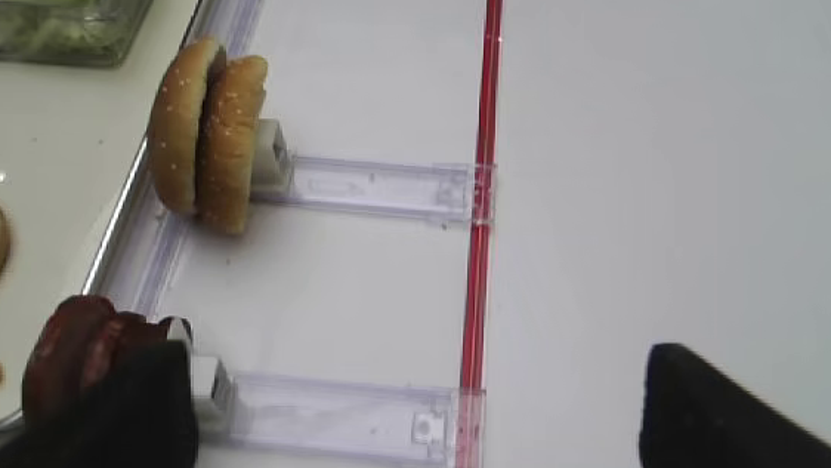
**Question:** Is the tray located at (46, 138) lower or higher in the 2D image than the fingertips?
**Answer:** The tray located at (46, 138) is higher in the 2D image.

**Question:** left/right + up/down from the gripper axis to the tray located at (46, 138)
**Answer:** Move the gripper 21.3 cm to the left and 4.8 cm down.

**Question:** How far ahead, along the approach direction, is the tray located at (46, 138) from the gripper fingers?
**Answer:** Something like 30.4 cm.

